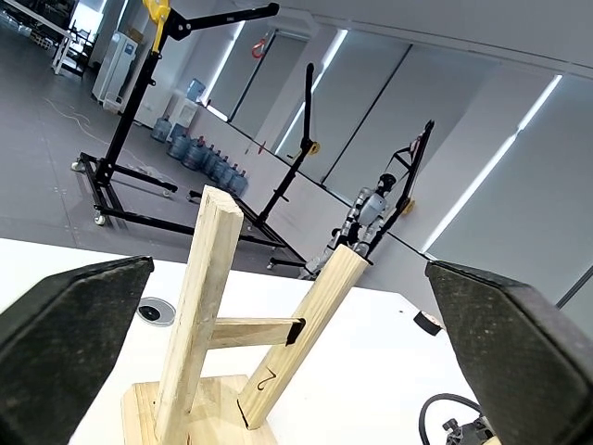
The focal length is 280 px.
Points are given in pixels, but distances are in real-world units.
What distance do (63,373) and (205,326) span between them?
0.118 metres

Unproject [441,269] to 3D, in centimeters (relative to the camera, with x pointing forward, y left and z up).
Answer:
(8.8, -4.5, -0.8)

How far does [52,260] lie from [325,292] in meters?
0.364

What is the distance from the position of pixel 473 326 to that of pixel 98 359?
99mm

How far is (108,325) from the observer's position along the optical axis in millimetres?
78

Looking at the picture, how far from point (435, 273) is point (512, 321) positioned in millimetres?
31

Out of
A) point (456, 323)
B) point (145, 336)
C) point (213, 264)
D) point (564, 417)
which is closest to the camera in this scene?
point (564, 417)

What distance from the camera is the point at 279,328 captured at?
24.2 centimetres

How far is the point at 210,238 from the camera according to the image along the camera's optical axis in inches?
6.28

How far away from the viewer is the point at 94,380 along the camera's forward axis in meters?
0.075

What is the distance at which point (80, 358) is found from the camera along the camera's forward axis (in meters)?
0.067

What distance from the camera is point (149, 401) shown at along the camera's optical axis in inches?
9.92

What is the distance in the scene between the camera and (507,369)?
0.062 meters

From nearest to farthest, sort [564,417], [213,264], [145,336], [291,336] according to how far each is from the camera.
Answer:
[564,417], [213,264], [291,336], [145,336]

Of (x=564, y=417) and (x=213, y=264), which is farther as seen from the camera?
(x=213, y=264)

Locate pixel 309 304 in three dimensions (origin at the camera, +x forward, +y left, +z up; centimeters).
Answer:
(26.4, -1.2, -5.8)

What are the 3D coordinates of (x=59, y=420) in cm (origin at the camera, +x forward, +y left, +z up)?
(6.0, 5.1, -3.8)

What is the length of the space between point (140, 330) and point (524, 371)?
1.303 ft

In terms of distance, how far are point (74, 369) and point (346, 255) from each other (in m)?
0.211

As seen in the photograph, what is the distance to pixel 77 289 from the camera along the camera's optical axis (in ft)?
0.207

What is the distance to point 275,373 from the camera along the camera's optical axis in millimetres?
271

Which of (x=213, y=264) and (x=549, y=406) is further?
(x=213, y=264)

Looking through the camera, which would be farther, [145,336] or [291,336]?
[145,336]
